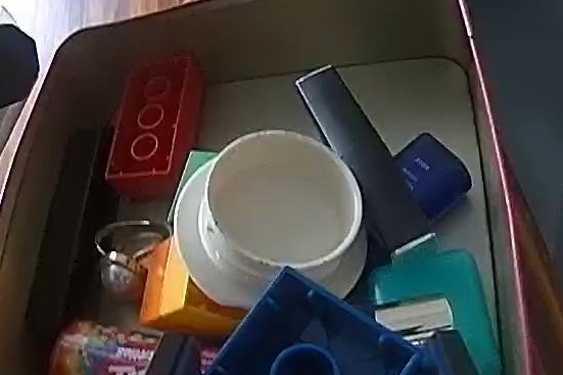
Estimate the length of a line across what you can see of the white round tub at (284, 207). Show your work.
Physical size ~ 6.2 cm
Opposite edges: (173, 231), (363, 205)
Size in the image = sqrt((363 - 173)**2 + (231 - 205)**2) = 192 px
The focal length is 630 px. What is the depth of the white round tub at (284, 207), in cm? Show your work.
Distance from the camera = focal length * physical size / size in the image = 630 * 6.2 / 192 = 20.3 cm
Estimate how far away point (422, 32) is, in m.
0.267
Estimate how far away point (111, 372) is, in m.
0.210
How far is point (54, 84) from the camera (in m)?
0.257
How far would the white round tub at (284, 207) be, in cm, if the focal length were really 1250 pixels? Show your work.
Distance from the camera = focal length * physical size / size in the image = 1250 * 6.2 / 192 = 40.4 cm
